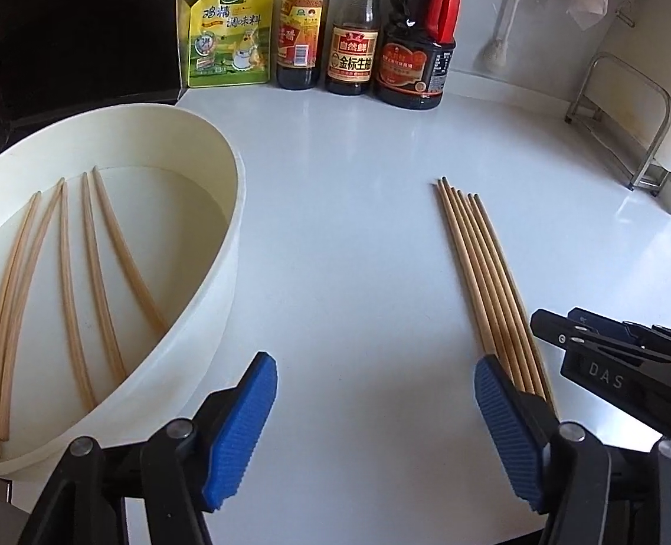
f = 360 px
- How far is the white basin at (232, 237) from where the picture was taken? A rough figure will do. Don't use digits.
- Fifteen centimetres
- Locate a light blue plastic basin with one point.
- No light blue plastic basin in this image
- Locate the yellow pouch with one point.
- (226, 30)
- Where in the image can you see a metal rack?
- (621, 119)
- What's the depth of the spot at pixel (591, 460) in this frame? A rough figure will do. Don't use digits.
- Six centimetres
